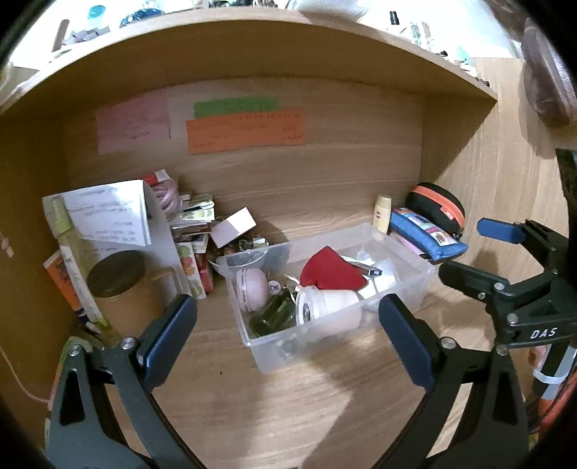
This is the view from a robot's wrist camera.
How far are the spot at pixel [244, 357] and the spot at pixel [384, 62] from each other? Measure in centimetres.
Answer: Just about 43.8 cm.
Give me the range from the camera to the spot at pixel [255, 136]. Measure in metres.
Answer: The spot at pixel [255, 136] sits about 0.353 m away.
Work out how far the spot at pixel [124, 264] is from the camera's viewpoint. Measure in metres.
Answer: 0.222 m, roughly.
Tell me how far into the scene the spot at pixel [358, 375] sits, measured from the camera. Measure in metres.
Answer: It's about 0.212 m away.
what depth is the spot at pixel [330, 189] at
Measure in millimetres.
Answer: Somewhere near 439 mm.
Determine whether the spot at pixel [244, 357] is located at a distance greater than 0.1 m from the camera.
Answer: Yes
